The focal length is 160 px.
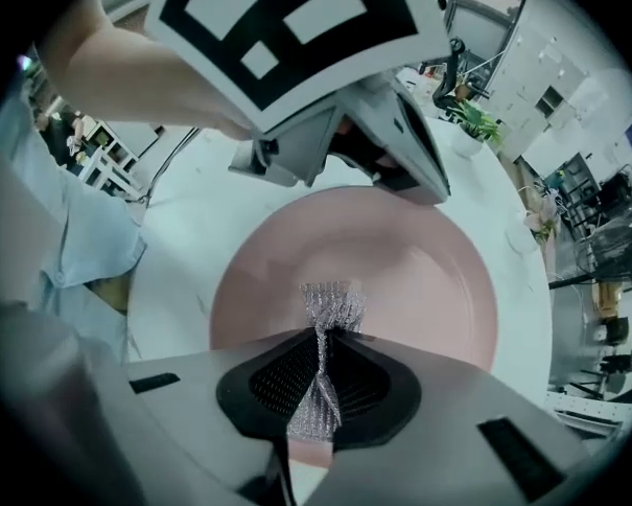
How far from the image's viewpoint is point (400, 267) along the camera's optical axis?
141mm

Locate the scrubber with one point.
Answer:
[327, 305]

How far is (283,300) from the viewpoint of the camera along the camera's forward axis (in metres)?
0.14

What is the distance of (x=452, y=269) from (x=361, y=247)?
105 mm

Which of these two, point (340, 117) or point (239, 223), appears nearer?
point (340, 117)

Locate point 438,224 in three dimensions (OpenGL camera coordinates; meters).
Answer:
(0.125, 0.029, -0.134)

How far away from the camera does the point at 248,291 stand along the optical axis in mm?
137

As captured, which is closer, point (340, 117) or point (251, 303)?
point (340, 117)

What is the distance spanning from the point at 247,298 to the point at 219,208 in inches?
4.61

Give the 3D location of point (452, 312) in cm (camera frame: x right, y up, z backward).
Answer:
(13.9, -6.1, -12.3)

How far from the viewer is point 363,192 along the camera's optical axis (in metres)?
0.14

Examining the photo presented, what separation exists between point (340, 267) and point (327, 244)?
2.5cm

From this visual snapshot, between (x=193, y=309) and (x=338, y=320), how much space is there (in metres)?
0.15

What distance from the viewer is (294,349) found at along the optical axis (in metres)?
0.08

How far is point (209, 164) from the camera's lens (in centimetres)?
20.0

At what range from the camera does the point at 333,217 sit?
147 millimetres

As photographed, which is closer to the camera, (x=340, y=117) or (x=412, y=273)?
(x=340, y=117)

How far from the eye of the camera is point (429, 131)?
86 mm
